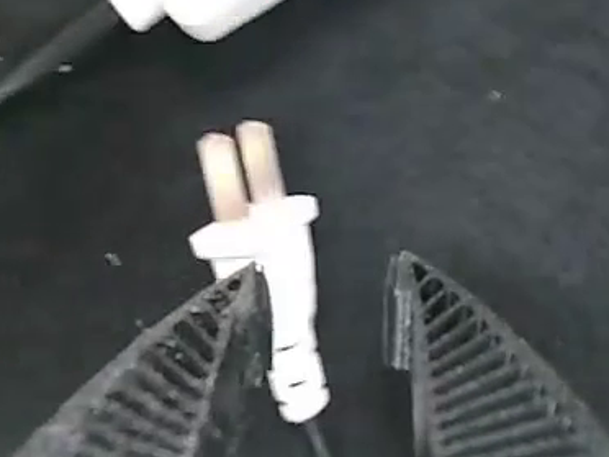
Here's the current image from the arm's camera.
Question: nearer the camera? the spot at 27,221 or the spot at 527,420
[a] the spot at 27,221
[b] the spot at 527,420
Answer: b

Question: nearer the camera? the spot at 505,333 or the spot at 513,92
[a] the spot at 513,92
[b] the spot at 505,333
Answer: b

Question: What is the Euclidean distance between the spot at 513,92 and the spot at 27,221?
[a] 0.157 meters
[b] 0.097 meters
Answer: b

